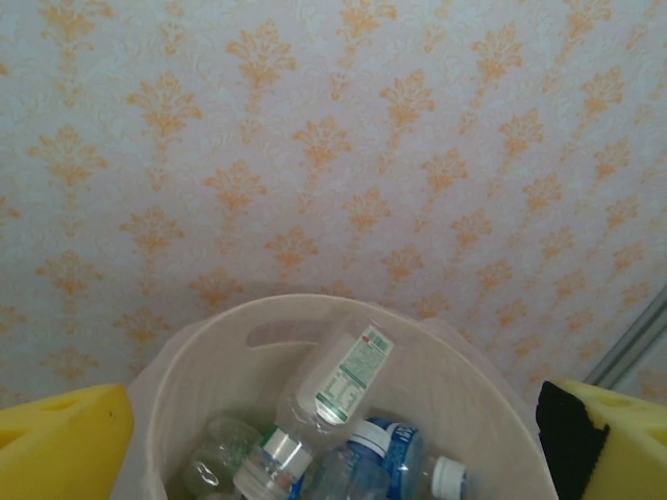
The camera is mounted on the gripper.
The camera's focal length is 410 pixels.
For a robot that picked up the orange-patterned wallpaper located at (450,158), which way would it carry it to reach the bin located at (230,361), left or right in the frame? Left.
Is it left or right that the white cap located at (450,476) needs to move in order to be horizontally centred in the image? Left.
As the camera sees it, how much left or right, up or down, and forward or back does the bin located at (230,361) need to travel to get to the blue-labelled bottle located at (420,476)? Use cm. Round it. 16 cm to the right, 9 cm down, 1 cm back.
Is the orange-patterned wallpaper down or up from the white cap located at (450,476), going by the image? Up.
